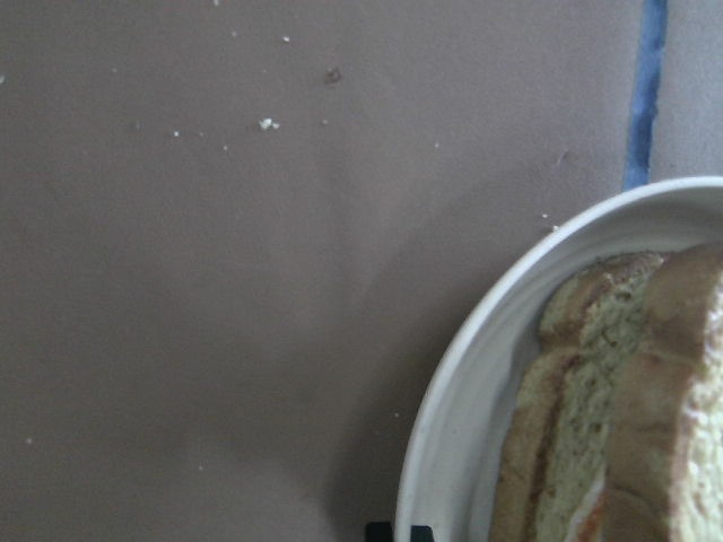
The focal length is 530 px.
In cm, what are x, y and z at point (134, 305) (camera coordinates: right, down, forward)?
(-6.3, 0.9, 14.7)

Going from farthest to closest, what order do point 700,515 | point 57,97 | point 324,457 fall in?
point 324,457
point 57,97
point 700,515

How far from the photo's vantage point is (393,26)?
0.15 meters

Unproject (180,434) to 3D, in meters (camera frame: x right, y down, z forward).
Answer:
(-0.053, 0.047, 0.153)

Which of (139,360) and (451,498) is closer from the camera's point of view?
(139,360)

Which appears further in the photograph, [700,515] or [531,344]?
[531,344]

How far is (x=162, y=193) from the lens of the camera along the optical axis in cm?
14.5

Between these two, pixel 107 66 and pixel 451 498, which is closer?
pixel 107 66

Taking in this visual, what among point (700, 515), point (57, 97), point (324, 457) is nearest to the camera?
point (700, 515)

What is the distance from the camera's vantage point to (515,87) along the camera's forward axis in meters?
0.17

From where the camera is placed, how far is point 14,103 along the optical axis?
0.445 ft

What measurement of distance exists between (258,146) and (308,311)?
0.05m

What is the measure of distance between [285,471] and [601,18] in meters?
0.17

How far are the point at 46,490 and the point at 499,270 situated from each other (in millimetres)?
148

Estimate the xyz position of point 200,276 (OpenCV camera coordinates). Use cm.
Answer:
(-4.6, 0.1, 15.0)

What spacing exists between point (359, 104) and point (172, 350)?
3.54 inches

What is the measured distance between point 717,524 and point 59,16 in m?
0.20

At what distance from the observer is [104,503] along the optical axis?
0.15m

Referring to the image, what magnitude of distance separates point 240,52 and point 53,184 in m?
0.06

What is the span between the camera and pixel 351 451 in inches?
6.49

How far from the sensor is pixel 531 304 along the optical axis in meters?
0.17

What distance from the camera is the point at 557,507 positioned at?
137mm

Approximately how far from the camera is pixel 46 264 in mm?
141
